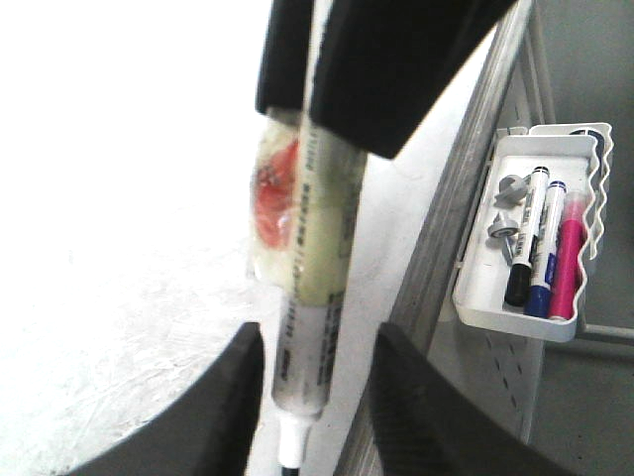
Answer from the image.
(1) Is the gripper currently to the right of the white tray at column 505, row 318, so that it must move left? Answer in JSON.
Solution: {"answer": false}
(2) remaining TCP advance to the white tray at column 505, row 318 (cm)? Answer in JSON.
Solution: {"answer_cm": 21.6}
